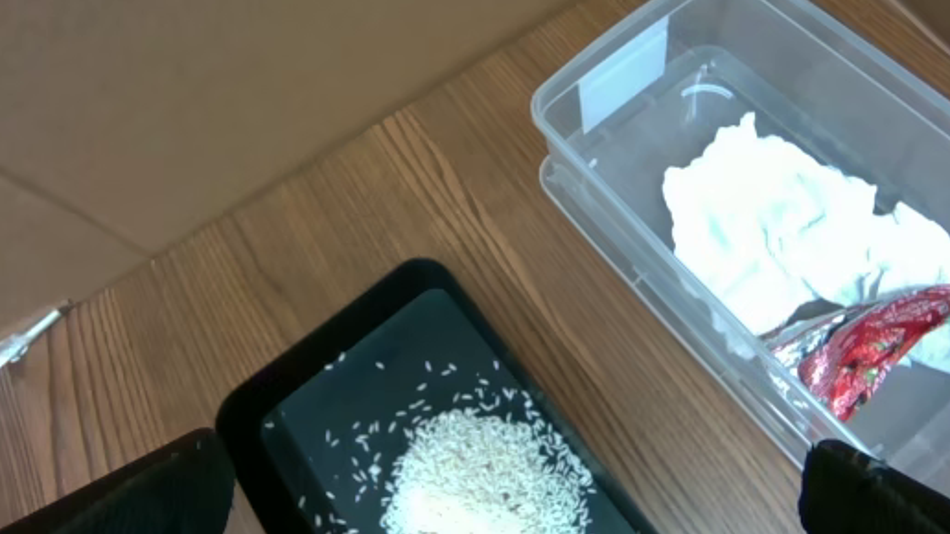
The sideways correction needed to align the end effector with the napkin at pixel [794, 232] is 18.9 cm to the right.
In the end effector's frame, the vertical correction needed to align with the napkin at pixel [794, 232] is 9.7 cm down.
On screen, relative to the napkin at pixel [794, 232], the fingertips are lower.
